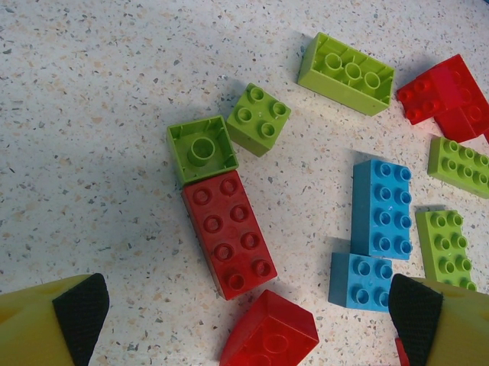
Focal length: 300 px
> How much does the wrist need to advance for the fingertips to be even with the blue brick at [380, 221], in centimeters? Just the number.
8.7
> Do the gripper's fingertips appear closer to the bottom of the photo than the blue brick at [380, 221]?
yes
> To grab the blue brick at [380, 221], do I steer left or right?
right
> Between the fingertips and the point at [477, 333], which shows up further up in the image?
the fingertips
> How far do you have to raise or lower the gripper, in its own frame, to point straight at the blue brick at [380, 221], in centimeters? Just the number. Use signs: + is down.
3.2
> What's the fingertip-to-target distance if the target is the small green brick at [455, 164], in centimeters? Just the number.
21.4
